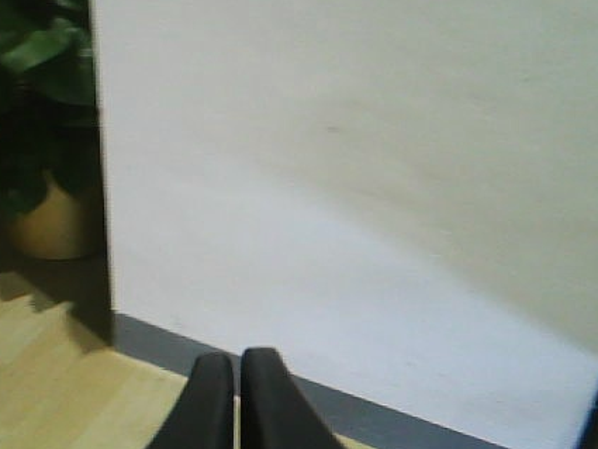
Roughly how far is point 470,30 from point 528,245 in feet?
1.078

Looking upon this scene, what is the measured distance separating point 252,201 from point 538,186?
0.454 m

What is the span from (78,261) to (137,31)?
2.744 ft

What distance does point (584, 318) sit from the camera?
3.589 ft

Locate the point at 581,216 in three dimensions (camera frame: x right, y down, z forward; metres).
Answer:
(0.393, -0.012, 1.026)

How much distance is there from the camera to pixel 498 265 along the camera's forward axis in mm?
1101

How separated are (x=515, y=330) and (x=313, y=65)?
1.713ft

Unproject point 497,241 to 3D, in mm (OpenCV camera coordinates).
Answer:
(296, 26, 1085)

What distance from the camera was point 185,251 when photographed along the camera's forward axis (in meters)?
1.317

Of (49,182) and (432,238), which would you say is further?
(49,182)

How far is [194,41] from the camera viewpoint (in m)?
1.110

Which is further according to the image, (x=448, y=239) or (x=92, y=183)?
(x=92, y=183)

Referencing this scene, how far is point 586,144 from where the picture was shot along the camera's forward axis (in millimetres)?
981

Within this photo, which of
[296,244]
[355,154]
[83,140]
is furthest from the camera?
[83,140]

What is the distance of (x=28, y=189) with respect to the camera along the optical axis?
1.534 meters

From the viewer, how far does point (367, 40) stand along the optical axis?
3.333 feet

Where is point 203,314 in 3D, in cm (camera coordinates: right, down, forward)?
(-18.9, 18.0, 137.5)

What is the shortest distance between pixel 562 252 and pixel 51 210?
1.152m

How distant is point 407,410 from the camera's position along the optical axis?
128.9 centimetres

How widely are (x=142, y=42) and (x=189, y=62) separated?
0.090 meters

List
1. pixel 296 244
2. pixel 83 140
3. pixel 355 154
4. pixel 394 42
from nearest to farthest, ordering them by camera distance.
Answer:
pixel 394 42
pixel 355 154
pixel 296 244
pixel 83 140

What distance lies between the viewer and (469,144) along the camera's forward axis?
103.3 centimetres
